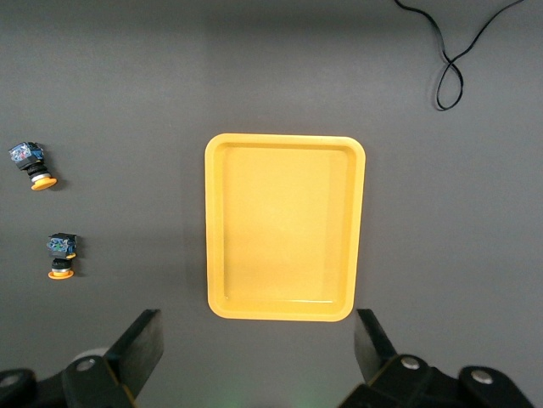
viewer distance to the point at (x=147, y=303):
63.3 centimeters
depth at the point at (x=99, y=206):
59.7 centimeters
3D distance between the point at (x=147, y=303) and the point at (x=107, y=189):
22.8 centimeters
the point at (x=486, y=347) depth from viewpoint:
63.4 centimeters
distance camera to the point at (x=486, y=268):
60.0 centimeters
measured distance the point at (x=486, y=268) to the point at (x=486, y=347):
16.6 centimeters
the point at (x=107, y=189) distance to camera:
59.0 centimeters
